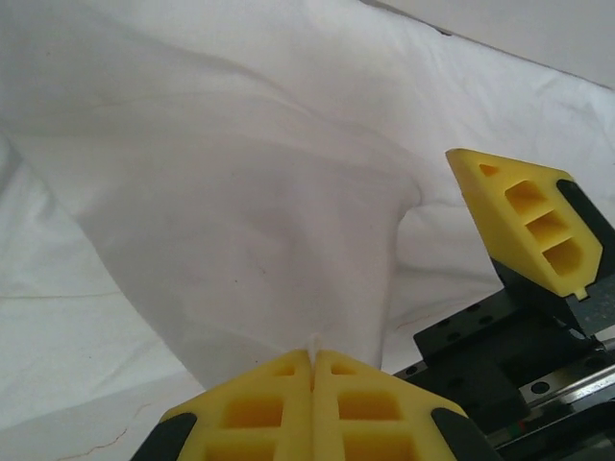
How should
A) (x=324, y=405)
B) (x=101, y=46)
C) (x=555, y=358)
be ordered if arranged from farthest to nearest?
(x=101, y=46)
(x=555, y=358)
(x=324, y=405)

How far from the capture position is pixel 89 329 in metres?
0.18

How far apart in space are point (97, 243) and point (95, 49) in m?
0.09

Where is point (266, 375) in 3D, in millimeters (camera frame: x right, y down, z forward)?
(-9, 30, 78)

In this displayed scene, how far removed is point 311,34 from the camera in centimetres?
21.9

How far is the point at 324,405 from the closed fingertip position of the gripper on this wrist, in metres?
0.03

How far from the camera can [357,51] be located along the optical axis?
0.775ft

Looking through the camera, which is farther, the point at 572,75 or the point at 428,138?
the point at 572,75

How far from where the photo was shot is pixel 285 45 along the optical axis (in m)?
0.21

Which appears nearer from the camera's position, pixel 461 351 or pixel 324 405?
pixel 324 405

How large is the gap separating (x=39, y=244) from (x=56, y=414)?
3.51 inches

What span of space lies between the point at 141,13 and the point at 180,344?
168 mm

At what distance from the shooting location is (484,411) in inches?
4.95

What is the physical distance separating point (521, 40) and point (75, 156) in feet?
1.12

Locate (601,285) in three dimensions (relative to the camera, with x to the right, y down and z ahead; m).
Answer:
(0.095, 0.018, 0.121)

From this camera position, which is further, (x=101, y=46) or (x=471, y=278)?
(x=471, y=278)

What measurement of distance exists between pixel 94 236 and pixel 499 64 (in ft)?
1.04

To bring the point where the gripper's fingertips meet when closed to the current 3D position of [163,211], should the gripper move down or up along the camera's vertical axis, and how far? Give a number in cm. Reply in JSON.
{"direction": "up", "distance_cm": 4.4}

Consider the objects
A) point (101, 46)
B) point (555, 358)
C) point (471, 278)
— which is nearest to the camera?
point (555, 358)

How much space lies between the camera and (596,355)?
0.435 ft

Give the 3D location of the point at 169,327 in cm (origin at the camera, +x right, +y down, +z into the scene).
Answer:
(-7.4, 5.3, 20.2)

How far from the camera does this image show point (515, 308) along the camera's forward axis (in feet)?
0.52

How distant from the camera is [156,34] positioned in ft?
0.59

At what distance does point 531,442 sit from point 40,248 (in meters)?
0.21

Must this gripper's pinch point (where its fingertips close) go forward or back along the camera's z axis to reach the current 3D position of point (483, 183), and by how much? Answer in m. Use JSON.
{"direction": "forward", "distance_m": 0.039}

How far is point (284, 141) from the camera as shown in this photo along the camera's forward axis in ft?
0.73

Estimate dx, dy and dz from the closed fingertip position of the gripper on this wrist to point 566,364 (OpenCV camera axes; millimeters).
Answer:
(93, 14, 44)
